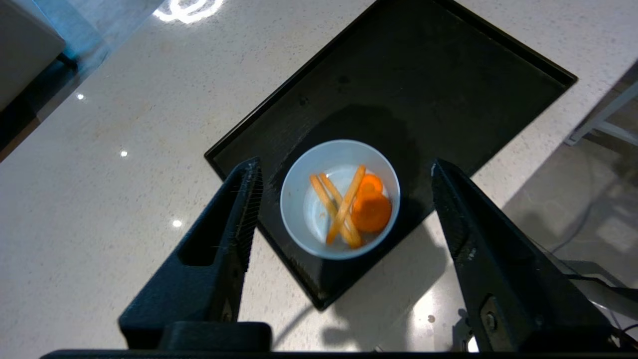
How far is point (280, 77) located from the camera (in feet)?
1.482

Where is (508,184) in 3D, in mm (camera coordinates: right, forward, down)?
(202, 346, -1)

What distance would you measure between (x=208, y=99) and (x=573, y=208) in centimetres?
113.6

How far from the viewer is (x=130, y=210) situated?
0.444m

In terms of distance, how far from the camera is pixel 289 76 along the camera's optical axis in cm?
44.9

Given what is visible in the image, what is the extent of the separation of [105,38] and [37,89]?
1.482 feet

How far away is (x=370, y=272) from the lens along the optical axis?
1.157ft

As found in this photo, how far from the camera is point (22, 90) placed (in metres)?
1.687

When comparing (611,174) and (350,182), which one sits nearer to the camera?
(350,182)

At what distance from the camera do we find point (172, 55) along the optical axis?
20.12 inches

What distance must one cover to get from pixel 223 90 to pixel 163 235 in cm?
21.7

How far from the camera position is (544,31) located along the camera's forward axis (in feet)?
1.274

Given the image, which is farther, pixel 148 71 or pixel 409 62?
pixel 148 71

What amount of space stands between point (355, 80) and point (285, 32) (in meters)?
0.141

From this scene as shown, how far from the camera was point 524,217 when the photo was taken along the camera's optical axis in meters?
1.054

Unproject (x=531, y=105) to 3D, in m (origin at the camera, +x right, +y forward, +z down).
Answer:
(0.240, 0.365, -0.090)

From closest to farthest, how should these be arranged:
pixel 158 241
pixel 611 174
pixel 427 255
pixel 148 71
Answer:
1. pixel 427 255
2. pixel 158 241
3. pixel 148 71
4. pixel 611 174

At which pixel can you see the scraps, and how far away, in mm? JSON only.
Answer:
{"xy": [350, 207], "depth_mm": 349}
